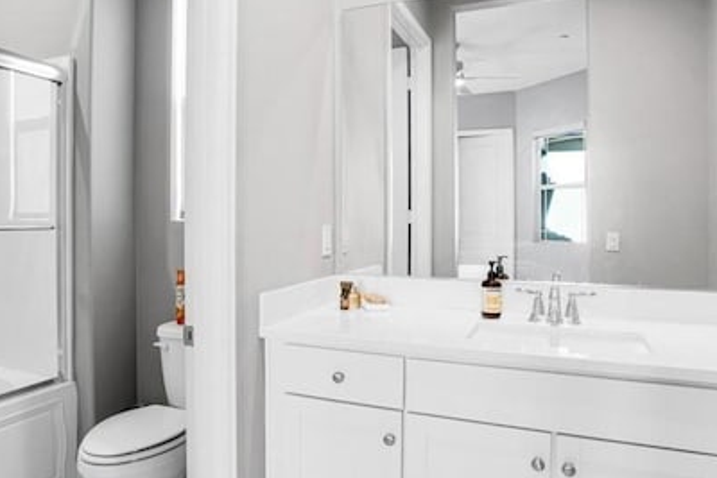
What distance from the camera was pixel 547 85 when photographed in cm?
191

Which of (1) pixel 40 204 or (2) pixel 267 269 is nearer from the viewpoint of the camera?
(2) pixel 267 269

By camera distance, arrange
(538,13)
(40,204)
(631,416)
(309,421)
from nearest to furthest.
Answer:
(631,416) < (309,421) < (538,13) < (40,204)

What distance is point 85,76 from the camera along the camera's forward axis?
2428mm

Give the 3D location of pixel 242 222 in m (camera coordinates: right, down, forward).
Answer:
(-0.33, -0.05, 1.55)

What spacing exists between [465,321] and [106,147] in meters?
1.83

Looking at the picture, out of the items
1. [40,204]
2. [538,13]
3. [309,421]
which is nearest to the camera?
[309,421]

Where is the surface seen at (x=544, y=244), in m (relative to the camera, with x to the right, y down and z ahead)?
(0.63, 0.01, 1.94)

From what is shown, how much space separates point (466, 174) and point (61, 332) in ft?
6.19

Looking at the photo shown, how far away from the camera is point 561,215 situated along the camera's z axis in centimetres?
191

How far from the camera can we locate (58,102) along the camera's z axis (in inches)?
95.7

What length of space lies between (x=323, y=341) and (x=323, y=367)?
8 cm

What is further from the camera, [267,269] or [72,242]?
[72,242]

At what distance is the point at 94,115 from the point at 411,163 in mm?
1477

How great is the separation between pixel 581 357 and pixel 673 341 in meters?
0.38

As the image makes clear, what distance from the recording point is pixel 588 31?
1863 mm

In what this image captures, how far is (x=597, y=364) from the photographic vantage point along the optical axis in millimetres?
1325

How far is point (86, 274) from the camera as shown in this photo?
2462 millimetres

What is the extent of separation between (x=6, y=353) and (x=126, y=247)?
0.72 m

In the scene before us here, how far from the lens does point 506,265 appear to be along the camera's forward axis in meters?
2.00

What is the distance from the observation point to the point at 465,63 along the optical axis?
2011mm

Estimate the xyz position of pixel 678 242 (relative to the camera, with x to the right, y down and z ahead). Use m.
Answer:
(0.97, 0.01, 1.77)

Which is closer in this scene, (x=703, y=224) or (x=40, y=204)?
(x=703, y=224)
